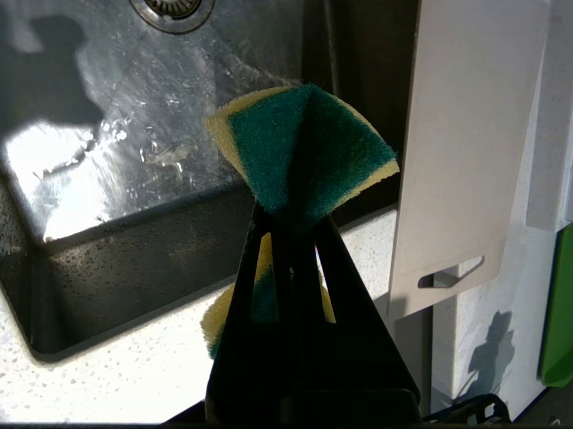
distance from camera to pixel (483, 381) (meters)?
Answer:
0.682
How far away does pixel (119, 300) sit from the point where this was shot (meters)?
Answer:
0.323
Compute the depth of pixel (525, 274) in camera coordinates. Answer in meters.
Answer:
0.665
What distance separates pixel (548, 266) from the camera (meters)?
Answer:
0.707
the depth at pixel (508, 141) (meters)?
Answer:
0.523
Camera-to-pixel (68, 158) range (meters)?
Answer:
0.419
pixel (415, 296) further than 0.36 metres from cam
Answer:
yep
